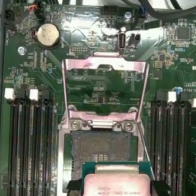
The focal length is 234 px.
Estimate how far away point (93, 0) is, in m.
0.229
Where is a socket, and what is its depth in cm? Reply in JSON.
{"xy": [99, 153], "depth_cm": 20.7}
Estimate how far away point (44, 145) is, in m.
0.208
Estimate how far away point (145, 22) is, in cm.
21.6
